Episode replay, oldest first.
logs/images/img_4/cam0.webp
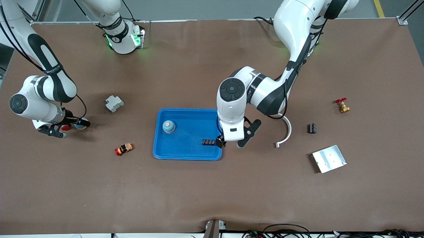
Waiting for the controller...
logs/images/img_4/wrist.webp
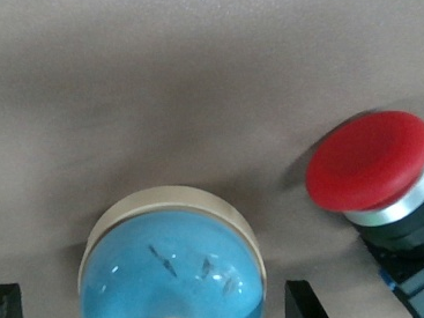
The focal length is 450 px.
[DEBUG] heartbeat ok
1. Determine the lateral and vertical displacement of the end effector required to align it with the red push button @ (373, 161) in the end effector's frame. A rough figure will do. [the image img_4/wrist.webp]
Right: 6 centimeters; up: 6 centimeters
